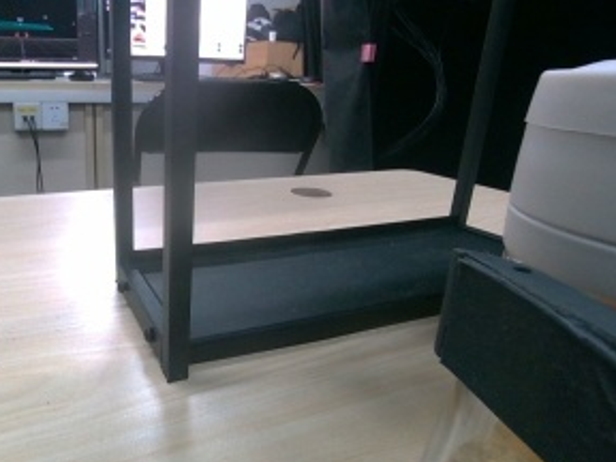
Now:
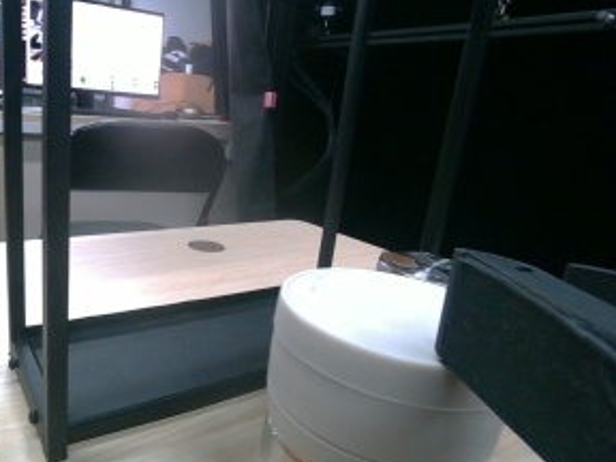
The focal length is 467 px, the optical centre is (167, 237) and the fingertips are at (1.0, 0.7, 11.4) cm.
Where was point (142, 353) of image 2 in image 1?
[261, 281]
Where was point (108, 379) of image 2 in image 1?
[226, 303]
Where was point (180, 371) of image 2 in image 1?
[306, 298]
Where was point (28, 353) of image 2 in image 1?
[139, 277]
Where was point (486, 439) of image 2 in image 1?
out of view
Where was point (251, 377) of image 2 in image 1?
[389, 308]
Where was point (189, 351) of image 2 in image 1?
[313, 280]
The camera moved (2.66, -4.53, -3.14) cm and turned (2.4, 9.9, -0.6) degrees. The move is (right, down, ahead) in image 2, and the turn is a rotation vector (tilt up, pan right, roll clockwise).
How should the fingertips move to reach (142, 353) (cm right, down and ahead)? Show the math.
Match in image 1: (261, 281)
Lens distortion: small
Without the rotation = (261, 281) rotated by (-2.4, -9.9, 0.6) degrees = (179, 300)
Shift in y = 300 − 353 = -53 px
Pixels from centre = 300 − 237 = 63 px
Depth = (focal length × move down − pixels from centre × move ahead) / shift = (467 × (-4.53) − 63 × (-3.14)) / (-53) = (-2115.51 − (-197.82)) / (-53) = -1917.69 / (-53) = 36.2 cm
Right of the camera = (x − centre x) × depth / focal length = (142 − 167) × 36.2 / 467 = -1.9 cm
Down from the camera = (y − centre y) × depth / focal length = (353 − 237) × 36.2 / 467 = 9.0 cm
From the fingertips = (right, down, depth) − fingertips = (-1.9, 9.0, 36.2) − (1.0, 0.7, 11.4) = (-2.9, 8.3, 24.8) cm
Would closing now pinch that exact spot? no
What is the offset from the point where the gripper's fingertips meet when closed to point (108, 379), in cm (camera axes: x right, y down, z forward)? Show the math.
Match in image 1: (226, 303)
Lens distortion: small
Without the rotation = (226, 303) rotated by (-2.4, -9.9, 0.6) degrees = (144, 323)
Shift in y = 323 − 379 = -56 px
Pixels from centre = 323 − 237 = 86 px
Depth = (focal length × move down − pixels from centre × move ahead) / shift = (467 × (-4.53) − 86 × (-3.14)) / (-56) = (-2115.51 − (-270.04)) / (-56) = -1845.47 / (-56) = 33.0 cm
Right of the camera = (x − centre x) × depth / focal length = (108 − 167) × 33.0 / 467 = -4.2 cm
Down from the camera = (y − centre y) × depth / focal length = (379 − 237) × 33.0 / 467 = 10.0 cm
From the fingertips = (right, down, depth) − fingertips = (-4.2, 10.0, 33.0) − (1.0, 0.7, 11.4) = (-5.2, 9.3, 21.6) cm
Would closing now pinch that exact spot? no
